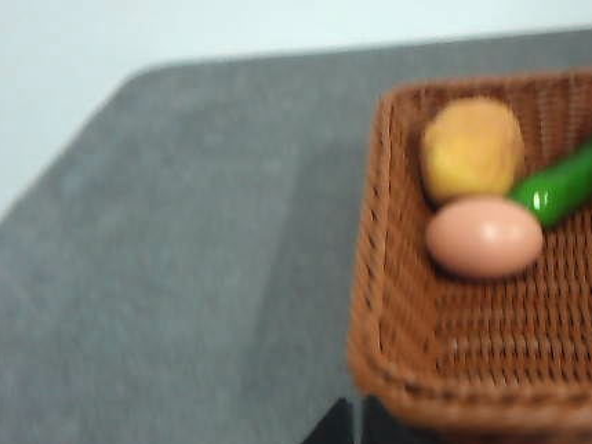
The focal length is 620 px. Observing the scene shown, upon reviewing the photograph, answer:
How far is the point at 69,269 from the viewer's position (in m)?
0.410

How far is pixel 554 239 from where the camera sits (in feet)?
1.148

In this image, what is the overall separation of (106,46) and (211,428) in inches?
22.11

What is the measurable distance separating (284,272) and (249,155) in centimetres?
16.5

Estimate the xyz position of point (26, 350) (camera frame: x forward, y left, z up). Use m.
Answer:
(0.350, 0.143, -0.070)

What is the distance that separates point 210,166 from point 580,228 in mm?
282

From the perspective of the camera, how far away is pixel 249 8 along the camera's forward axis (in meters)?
0.706

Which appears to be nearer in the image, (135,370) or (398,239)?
(398,239)

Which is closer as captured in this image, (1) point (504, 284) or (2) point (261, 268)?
(1) point (504, 284)

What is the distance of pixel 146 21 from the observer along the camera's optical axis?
72.1 cm

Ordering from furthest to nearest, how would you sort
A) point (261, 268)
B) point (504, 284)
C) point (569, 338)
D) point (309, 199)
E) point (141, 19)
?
point (141, 19), point (309, 199), point (261, 268), point (504, 284), point (569, 338)

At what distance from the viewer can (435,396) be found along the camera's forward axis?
0.665 feet

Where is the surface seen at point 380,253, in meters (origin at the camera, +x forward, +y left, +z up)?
(0.274, -0.037, -0.014)

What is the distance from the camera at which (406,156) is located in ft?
1.250

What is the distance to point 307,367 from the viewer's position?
1.005 feet

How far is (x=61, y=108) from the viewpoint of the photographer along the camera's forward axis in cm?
77.2

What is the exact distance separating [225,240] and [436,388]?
234mm

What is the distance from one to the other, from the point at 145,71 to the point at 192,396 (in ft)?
1.686

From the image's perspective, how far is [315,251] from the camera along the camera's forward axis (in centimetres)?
38.9

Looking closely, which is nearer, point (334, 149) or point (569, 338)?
point (569, 338)

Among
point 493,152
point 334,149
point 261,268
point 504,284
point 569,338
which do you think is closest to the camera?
point 569,338

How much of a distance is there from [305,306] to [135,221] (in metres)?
0.163

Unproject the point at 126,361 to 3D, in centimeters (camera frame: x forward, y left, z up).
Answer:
(33.1, 8.7, -7.3)
